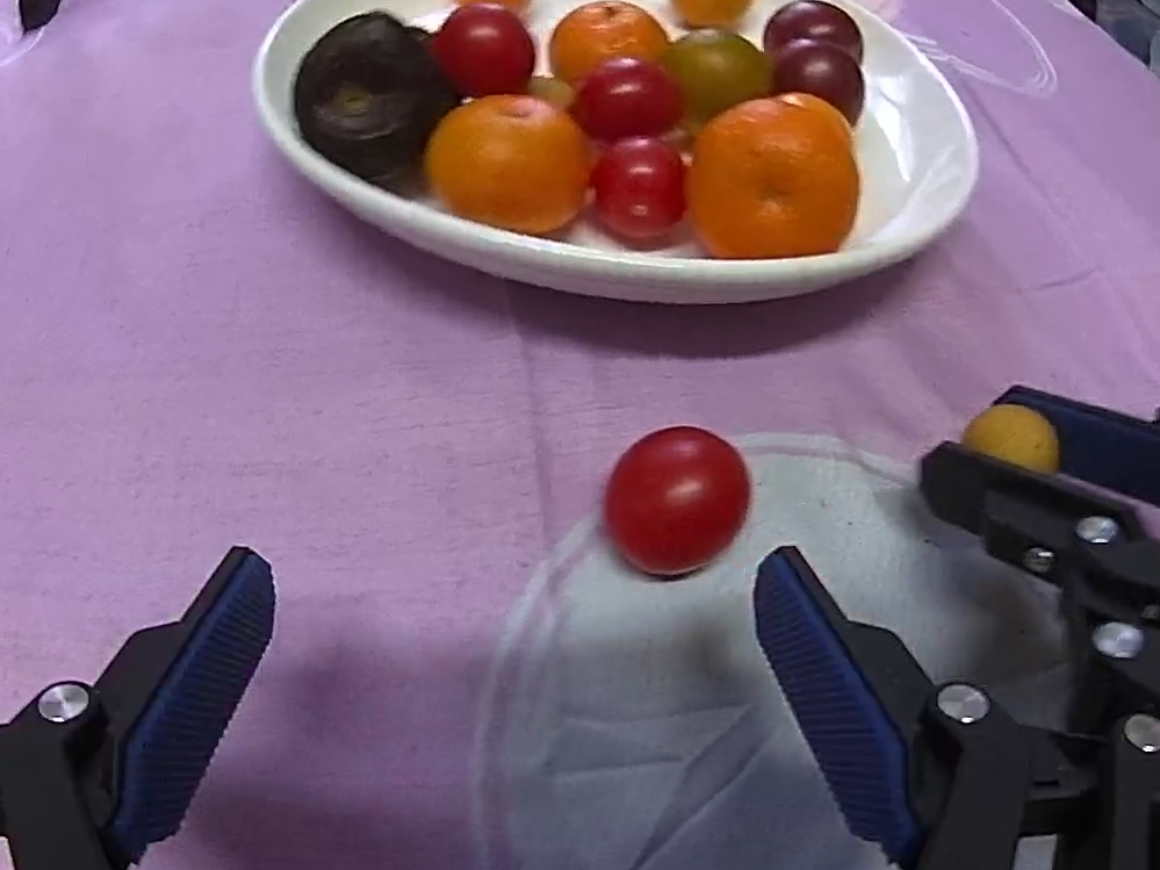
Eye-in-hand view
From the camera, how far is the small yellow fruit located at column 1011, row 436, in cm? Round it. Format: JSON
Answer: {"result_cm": 13}
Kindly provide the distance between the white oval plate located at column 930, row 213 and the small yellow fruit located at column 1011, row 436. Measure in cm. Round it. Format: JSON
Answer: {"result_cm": 8}
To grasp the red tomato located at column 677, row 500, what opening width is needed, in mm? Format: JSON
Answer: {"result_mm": 31}
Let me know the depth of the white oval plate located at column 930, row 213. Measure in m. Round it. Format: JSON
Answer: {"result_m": 0.18}
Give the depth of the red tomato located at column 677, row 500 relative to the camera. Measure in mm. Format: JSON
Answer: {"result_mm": 137}
